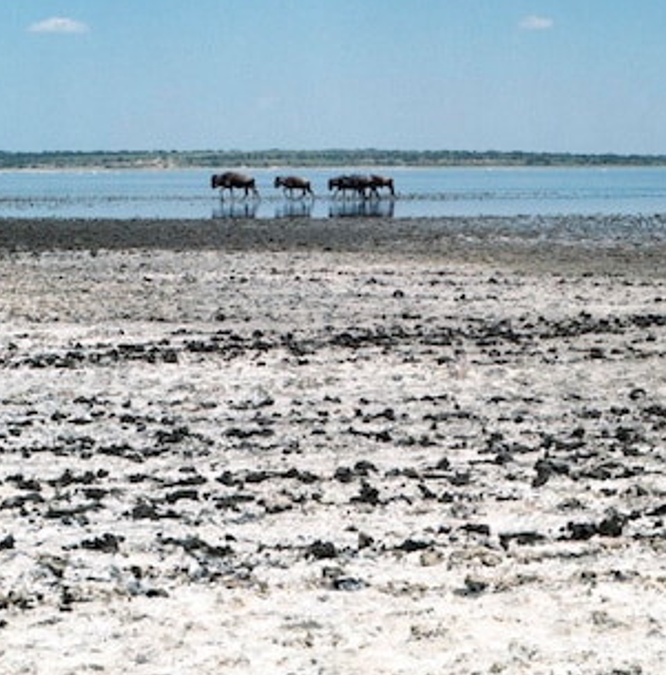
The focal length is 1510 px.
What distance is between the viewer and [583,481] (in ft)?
36.4

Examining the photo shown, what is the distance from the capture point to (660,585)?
327 inches

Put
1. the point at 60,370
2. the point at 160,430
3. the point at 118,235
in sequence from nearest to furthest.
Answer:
the point at 160,430 → the point at 60,370 → the point at 118,235

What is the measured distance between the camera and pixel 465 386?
16.0 m

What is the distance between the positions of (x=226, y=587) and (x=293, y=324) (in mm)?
14043

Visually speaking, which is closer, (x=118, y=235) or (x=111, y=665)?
(x=111, y=665)

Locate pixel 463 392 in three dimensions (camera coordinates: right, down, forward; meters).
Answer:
(1.36, 0.58, 15.59)

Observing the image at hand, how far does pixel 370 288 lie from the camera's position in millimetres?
28684

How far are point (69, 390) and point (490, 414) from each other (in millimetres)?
4615

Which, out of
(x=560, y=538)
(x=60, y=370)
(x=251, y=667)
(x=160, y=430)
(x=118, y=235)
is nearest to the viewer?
(x=251, y=667)

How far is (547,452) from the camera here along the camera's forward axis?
12.3 metres

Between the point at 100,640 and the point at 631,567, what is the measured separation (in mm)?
3109

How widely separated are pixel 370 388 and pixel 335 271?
17.6 meters

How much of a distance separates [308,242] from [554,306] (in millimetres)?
21832

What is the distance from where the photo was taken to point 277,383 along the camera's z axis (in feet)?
53.8

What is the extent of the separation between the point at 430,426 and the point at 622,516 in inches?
154

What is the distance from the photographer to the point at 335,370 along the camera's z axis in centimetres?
1738

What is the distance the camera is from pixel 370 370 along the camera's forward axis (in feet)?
56.9

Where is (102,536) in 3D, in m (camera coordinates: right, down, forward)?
(-1.44, 1.26, 9.60)

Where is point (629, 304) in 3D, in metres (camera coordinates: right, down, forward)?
(4.89, -0.55, 24.56)

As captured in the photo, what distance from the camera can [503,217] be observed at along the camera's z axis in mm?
59050

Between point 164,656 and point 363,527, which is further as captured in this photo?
point 363,527

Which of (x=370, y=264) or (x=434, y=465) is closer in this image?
(x=434, y=465)
